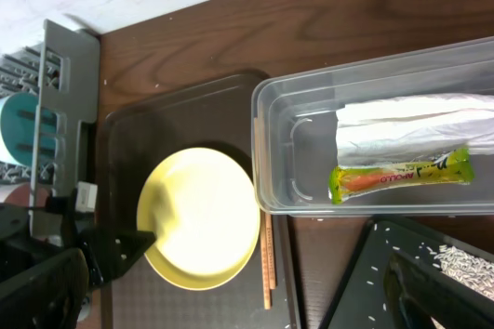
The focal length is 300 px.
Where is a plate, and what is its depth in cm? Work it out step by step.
Pixel: (198, 209)
Endpoints: (180, 152), (216, 285)
Size in pixels = sqrt((216 - 180)^2 + (285 - 152)^2) = 138 px
Physical size ≈ 18.6 cm
Distance from the camera = focal length * physical size / size in pixels = 300 * 18.6 / 138 = 40.4 cm
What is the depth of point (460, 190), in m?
0.300
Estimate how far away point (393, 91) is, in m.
0.327
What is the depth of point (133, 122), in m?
0.487
